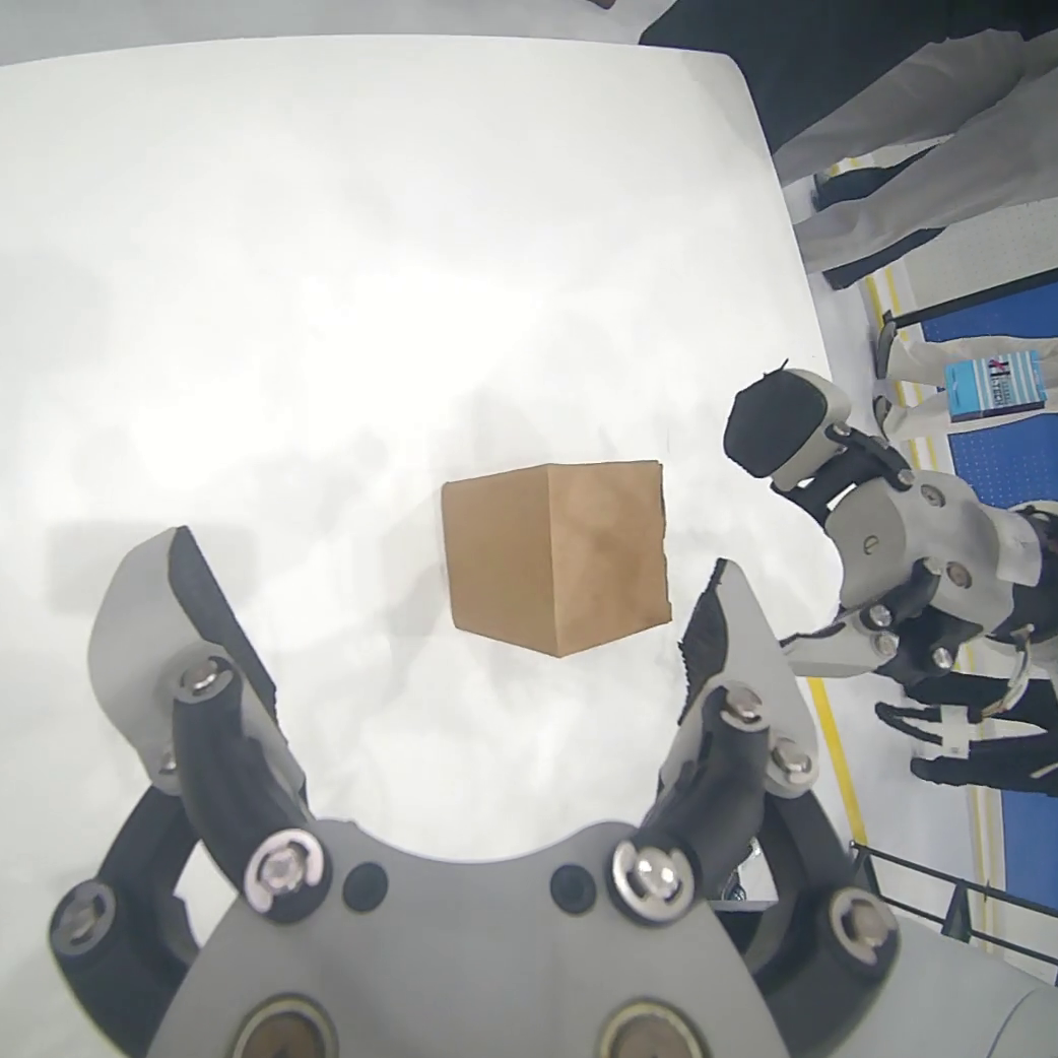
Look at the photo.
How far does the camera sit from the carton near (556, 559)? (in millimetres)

200

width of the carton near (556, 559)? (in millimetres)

109

